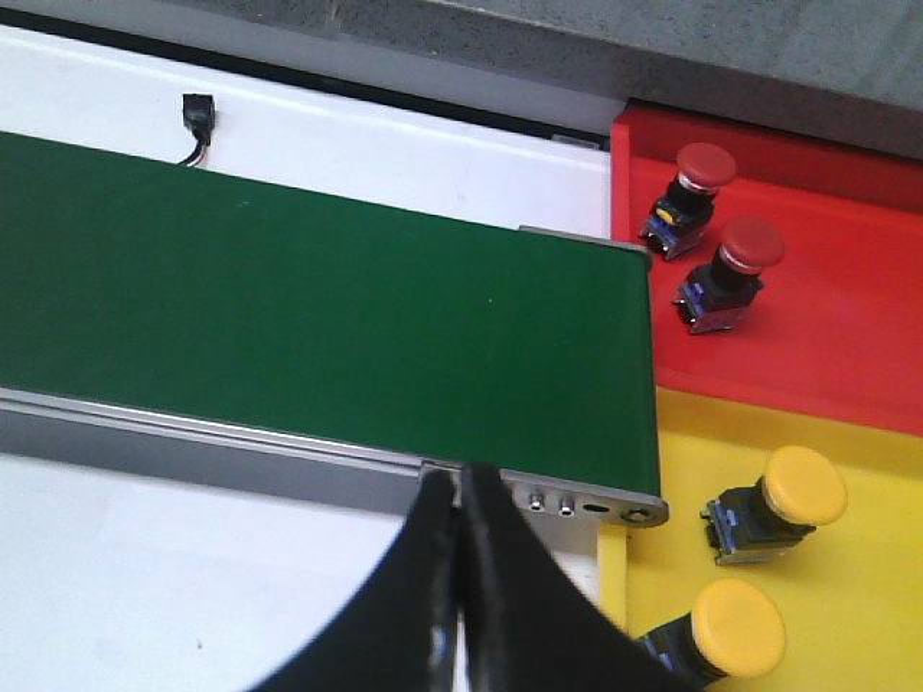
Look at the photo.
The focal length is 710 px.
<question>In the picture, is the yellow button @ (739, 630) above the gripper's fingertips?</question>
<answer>No.</answer>
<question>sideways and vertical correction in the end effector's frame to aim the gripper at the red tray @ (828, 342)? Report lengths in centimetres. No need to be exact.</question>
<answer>The sideways and vertical offset from the gripper's axis to the red tray @ (828, 342) is 24 cm to the right and 11 cm down.</answer>
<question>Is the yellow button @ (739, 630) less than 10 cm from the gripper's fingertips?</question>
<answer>no</answer>
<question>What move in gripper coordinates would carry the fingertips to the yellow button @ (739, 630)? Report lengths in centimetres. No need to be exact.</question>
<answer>Go 11 cm to the right, 14 cm down and 12 cm forward.</answer>
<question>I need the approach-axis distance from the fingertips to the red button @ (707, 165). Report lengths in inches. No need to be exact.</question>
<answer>14 in ahead.</answer>
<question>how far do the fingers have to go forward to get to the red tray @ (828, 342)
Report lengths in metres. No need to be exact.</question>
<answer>Approx. 0.35 m.</answer>
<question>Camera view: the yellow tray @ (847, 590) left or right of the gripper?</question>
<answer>The yellow tray @ (847, 590)? right.</answer>
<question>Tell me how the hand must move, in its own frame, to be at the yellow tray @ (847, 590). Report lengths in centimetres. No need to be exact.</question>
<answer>Measured from the fingertips in the gripper's frame, the yellow tray @ (847, 590) lies 20 cm to the right, 19 cm down and 21 cm forward.</answer>
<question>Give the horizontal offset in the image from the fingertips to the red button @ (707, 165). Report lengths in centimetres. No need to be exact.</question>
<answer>I'd say 15 cm to the right.</answer>
